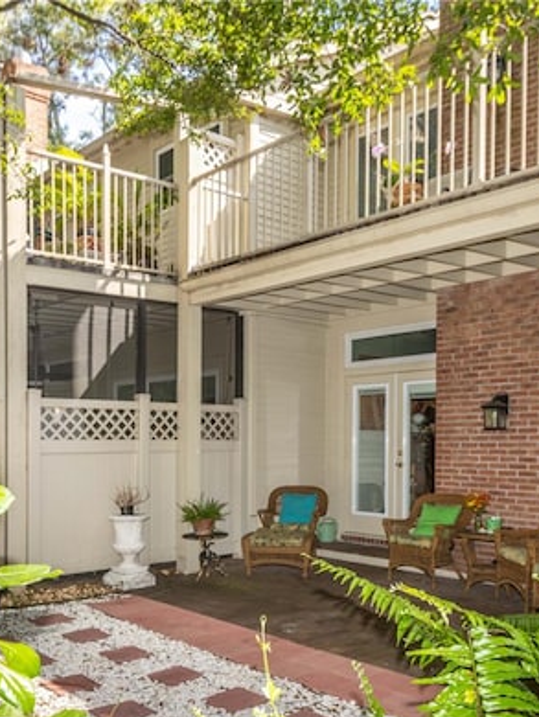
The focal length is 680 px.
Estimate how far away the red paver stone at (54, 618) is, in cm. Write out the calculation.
Edge pixels: (32, 622), (69, 617)
Physical size: about 31.3 cm
Apparent size = sqrt((69 - 32)^2 + (622 - 617)^2) = 37 px
Distance = focal length * physical size / apparent size = 680 * 31.3 / 37 = 575.2 cm
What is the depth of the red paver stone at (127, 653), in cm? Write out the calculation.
Edge pixels: (100, 653), (149, 653)
Physical size: about 33.5 cm
Apparent size = 149 - 100 = 49 px
Distance = focal length * physical size / apparent size = 680 * 33.5 / 49 = 464.9 cm
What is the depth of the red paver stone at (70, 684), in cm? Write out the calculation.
Edge pixels: (50, 685), (95, 681)
Physical size: about 27.2 cm
Apparent size = sqrt((95 - 50)^2 + (685 - 681)^2) = 45 px
Distance = focal length * physical size / apparent size = 680 * 27.2 / 45 = 411.0 cm
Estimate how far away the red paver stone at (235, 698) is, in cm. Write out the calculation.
Edge pixels: (210, 706), (258, 693)
Physical size: about 28.4 cm
Apparent size = sqrt((258 - 210)^2 + (706 - 693)^2) = 50 px
Distance = focal length * physical size / apparent size = 680 * 28.4 / 50 = 386.2 cm
